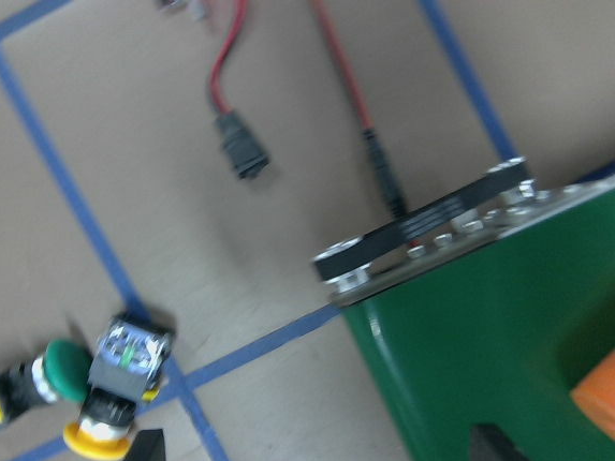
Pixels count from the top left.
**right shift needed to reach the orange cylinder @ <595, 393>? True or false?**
True

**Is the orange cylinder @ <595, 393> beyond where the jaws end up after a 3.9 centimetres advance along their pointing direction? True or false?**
True

